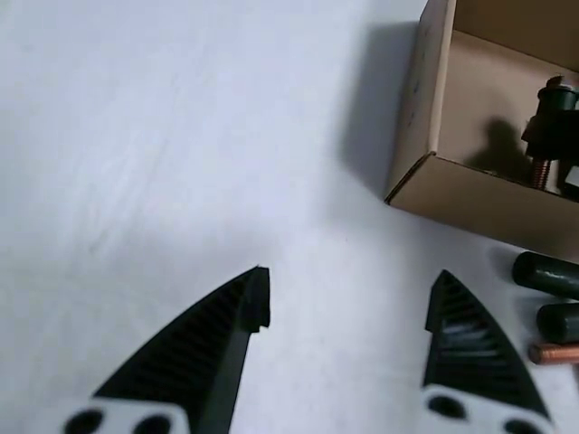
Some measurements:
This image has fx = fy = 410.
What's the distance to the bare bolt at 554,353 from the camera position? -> Approx. 19.2 centimeters
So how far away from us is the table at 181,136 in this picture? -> Approx. 22.8 centimeters
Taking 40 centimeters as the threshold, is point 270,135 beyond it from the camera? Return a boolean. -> False
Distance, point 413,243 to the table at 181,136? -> Approx. 14.1 centimeters
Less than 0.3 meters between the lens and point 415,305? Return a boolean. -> True
